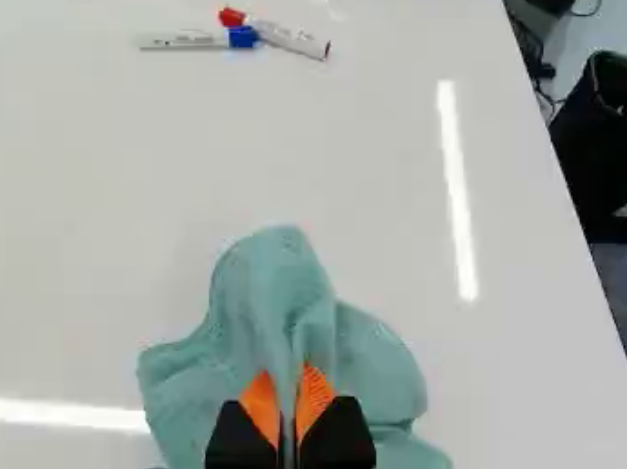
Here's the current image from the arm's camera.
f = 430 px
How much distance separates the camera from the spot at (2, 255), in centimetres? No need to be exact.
I'd say 31 centimetres.

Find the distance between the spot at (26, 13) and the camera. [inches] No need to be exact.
Close to 19 inches.

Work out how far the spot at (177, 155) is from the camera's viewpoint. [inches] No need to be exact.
Around 15 inches.

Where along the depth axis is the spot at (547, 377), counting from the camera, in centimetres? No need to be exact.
30 centimetres.

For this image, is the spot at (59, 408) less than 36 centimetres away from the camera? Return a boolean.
true

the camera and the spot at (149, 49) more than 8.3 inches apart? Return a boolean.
true

